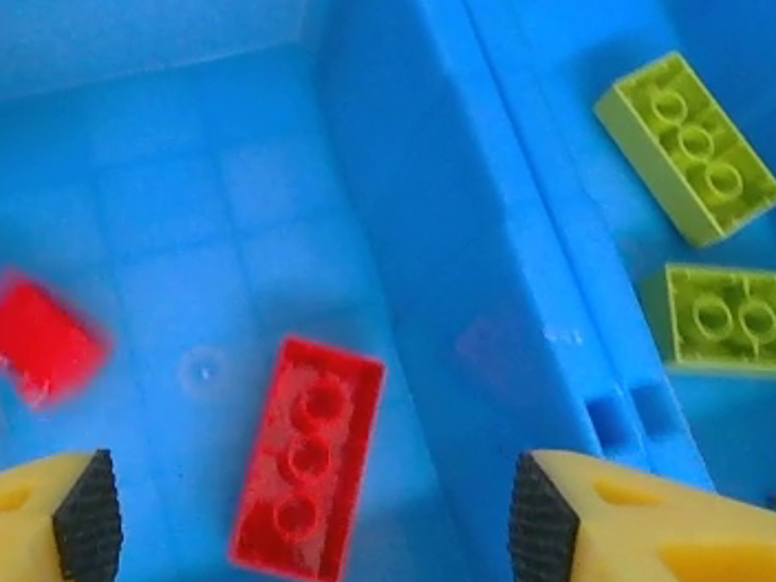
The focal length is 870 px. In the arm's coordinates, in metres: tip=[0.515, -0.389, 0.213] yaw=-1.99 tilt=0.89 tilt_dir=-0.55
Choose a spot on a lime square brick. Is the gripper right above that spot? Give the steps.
Lime square brick: at (686, 151)
Spot straight below the gripper: (229, 542)
Gap right in the image ≈ 0.157 m
Gap up in the image ≈ 0.125 m
Image right, in the arm's axes = (cos(yaw), sin(yaw)) = (cos(-1.99), sin(-1.99)) = (-0.407, -0.913)
Image up, in the arm's axes = (-sin(yaw), cos(yaw)) = (0.913, -0.407)
Move = gap right × image right + gap up × image up = 0.157 × (-0.407, -0.913) + 0.125 × (0.913, -0.407) = (0.050, -0.194) m
New position = tip + move = (0.515, -0.389) + (0.050, -0.194) = (0.565, -0.583) m
Length of the move = √(0.050² + (-0.194)²) = 0.200 m
Lined up (within 0.02 m)? 0.200 ≥ 0.02, so no
